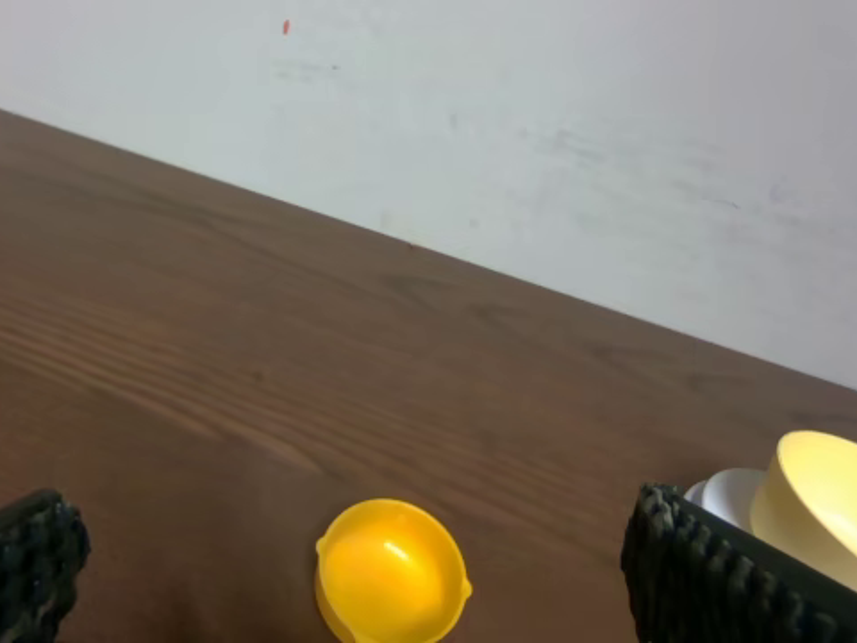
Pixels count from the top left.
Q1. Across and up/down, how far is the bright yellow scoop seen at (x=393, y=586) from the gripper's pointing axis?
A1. It's 0.016 meters right and 0.152 meters down in the gripper's frame.

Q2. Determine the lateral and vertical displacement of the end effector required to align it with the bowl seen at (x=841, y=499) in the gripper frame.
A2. The in-plane displacement from the gripper axis to the bowl seen at (x=841, y=499) amounts to 0.277 meters right and 0.164 meters down.

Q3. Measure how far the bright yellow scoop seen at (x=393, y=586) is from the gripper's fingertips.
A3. The gap is 0.190 meters.

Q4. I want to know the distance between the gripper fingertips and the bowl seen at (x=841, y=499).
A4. 0.369 meters from the fingertips.

